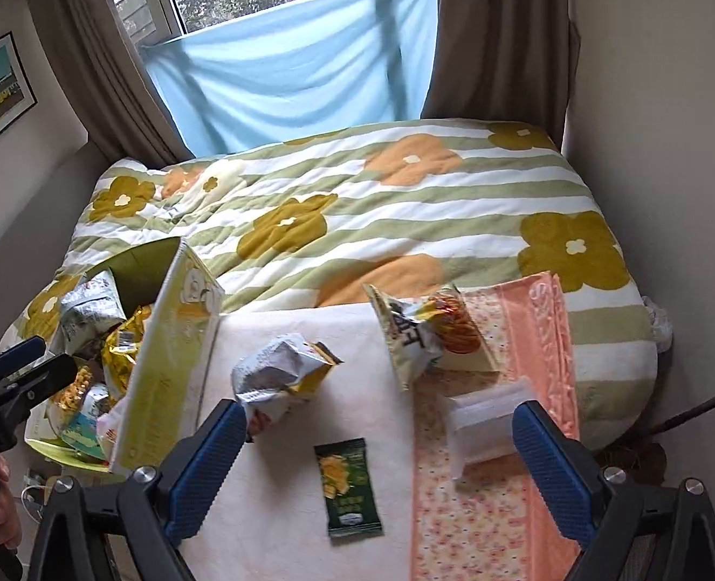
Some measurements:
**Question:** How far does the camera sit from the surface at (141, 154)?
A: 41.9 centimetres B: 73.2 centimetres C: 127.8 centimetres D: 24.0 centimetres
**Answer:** C

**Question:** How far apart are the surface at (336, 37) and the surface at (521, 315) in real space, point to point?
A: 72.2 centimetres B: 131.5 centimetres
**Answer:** B

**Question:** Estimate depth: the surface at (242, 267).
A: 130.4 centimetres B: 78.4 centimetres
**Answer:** B

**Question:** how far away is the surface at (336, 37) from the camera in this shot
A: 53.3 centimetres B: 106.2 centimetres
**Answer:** B

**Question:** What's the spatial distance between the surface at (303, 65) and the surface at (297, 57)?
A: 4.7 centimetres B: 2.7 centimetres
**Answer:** A

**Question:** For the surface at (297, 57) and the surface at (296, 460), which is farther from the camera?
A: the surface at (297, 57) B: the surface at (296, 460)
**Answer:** A

